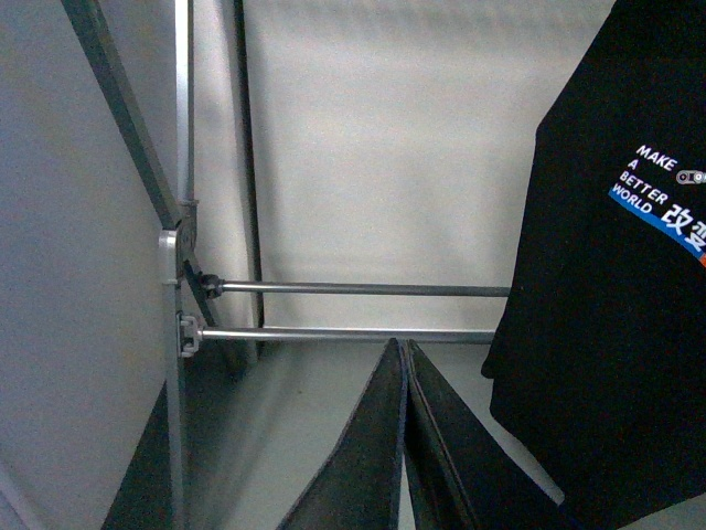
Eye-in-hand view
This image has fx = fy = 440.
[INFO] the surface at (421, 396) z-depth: 79 mm
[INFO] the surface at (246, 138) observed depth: 1303 mm
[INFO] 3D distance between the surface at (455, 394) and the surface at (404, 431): 12 mm
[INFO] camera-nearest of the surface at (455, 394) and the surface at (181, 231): the surface at (455, 394)
